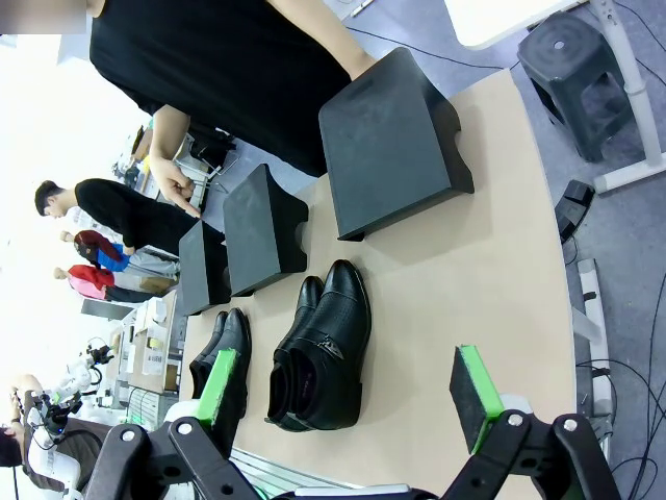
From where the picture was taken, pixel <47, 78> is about 12.7ft away.
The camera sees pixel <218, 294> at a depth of 3.3ft.
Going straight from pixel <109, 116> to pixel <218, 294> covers 17.6ft.
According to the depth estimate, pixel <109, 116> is 15.6ft from the camera.
